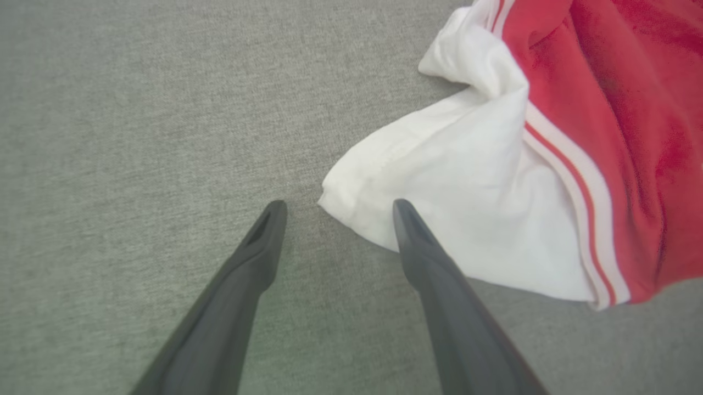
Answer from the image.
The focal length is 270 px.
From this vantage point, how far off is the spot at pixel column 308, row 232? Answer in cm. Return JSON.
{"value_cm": 11.7}

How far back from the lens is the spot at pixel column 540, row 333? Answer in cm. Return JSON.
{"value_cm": 11.4}

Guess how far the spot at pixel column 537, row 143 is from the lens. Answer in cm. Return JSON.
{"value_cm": 12.1}

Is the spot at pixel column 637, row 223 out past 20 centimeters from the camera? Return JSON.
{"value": false}

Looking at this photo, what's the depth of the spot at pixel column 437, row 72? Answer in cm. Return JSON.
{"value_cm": 13.0}

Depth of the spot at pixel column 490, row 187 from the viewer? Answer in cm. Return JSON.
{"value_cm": 10.8}

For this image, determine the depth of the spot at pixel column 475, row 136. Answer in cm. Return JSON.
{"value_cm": 10.7}

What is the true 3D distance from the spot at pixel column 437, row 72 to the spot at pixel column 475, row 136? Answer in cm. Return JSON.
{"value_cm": 4.3}

